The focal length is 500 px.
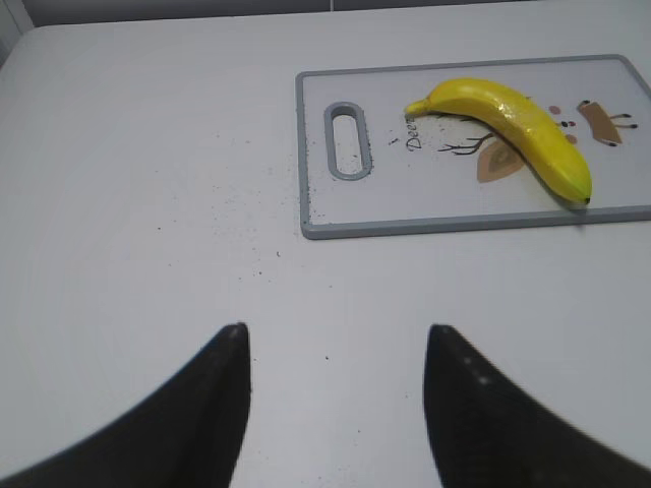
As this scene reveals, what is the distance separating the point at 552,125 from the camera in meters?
0.440

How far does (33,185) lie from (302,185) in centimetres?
25.7

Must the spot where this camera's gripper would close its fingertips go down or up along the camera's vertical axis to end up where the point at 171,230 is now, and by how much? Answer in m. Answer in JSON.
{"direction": "up", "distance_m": 0.032}

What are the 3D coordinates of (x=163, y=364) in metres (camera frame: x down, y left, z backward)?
(0.096, 0.117, -0.355)

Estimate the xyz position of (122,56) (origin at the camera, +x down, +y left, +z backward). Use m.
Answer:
(-0.210, 0.250, -0.611)

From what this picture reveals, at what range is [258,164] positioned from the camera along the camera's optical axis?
48.0cm

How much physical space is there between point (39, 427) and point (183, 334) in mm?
106

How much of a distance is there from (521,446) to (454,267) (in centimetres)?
33.0

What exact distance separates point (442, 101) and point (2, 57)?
0.546 m

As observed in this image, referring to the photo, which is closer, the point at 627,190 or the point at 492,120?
the point at 627,190

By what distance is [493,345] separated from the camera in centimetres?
35.1

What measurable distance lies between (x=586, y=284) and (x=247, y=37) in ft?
1.556

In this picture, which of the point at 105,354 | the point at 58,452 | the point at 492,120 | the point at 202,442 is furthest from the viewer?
the point at 492,120

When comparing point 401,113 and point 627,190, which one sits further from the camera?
point 401,113

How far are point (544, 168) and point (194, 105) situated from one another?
358mm

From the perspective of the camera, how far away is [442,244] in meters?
0.409

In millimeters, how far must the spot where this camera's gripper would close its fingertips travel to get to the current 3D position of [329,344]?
244

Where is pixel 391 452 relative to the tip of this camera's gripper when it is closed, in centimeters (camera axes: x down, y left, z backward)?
(10.6, -3.7, -19.0)

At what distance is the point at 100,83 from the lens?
0.578 meters

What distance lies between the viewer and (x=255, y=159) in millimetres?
484

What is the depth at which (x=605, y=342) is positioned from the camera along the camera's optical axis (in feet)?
1.141

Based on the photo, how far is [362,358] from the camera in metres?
0.351

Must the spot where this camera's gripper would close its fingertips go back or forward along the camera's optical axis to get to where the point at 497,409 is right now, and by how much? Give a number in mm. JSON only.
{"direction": "back", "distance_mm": 39}

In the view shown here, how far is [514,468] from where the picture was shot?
2.66 inches

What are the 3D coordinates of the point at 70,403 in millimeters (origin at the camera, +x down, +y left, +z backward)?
(117, 174, -341)

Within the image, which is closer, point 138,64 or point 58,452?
point 58,452

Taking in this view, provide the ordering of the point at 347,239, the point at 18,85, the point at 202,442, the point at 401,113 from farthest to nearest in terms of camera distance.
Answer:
the point at 18,85 → the point at 401,113 → the point at 347,239 → the point at 202,442
